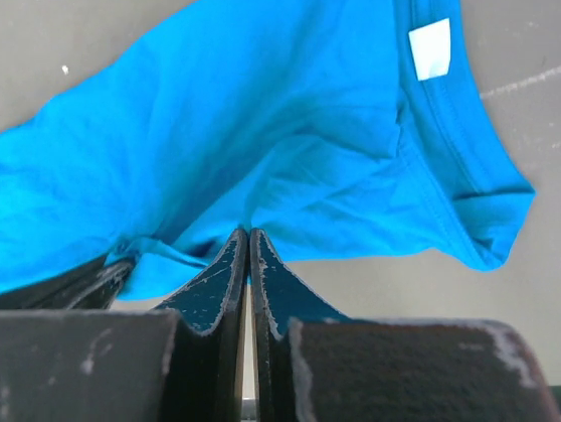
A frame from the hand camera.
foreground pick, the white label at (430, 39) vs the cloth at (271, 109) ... The white label.
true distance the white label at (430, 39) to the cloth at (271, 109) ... 8.8 centimetres.
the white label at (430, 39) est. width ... 1.9 centimetres.
